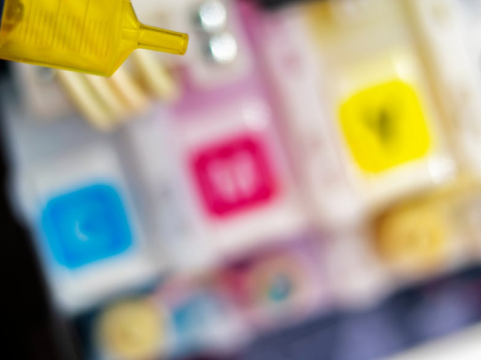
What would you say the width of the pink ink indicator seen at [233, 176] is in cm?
1.5
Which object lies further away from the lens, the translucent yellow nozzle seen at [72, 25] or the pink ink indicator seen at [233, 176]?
pink ink indicator
